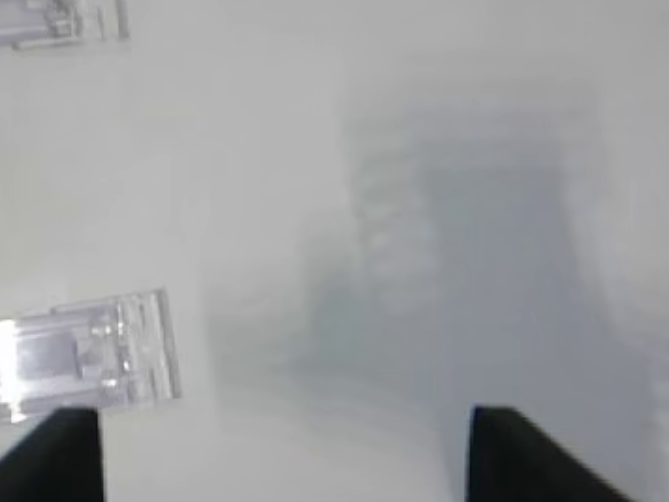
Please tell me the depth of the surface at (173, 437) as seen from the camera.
12.1in
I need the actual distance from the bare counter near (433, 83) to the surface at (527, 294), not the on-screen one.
3.1in
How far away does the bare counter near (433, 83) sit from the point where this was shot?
12.5in
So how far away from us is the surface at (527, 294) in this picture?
12.7in
